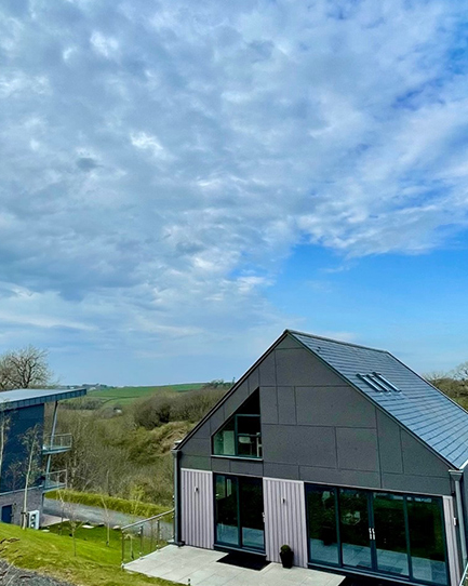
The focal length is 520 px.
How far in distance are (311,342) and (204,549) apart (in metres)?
7.26

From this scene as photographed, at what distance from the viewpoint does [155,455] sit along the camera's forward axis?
42.9 metres

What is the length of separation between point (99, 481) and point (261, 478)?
25.2 m

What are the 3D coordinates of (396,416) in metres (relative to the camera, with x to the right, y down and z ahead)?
(4.14, 3.30, 14.45)

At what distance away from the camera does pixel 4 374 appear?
49.4m

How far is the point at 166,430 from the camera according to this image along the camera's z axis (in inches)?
1838

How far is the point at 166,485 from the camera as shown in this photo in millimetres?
35632

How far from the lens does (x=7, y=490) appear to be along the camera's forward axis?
26066 millimetres

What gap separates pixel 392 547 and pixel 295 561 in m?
2.72

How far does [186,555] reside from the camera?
15.8m

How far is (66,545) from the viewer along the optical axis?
54.3 feet

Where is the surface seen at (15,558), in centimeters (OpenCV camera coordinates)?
(-526, 638, 1202)

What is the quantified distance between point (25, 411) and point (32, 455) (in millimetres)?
2368

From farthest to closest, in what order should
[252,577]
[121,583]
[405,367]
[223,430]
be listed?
[405,367] → [223,430] → [252,577] → [121,583]

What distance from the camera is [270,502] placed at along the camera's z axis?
15.7 metres

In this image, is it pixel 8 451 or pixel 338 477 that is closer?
pixel 338 477

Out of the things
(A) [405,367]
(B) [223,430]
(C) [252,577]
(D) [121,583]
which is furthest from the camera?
(A) [405,367]

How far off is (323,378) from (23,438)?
60.5 ft

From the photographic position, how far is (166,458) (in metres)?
40.9

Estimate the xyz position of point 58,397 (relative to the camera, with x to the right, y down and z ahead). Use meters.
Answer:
(-10.19, 6.11, 29.11)

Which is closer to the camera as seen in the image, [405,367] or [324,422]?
[324,422]

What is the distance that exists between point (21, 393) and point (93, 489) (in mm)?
11935

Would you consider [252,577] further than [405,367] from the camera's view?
No
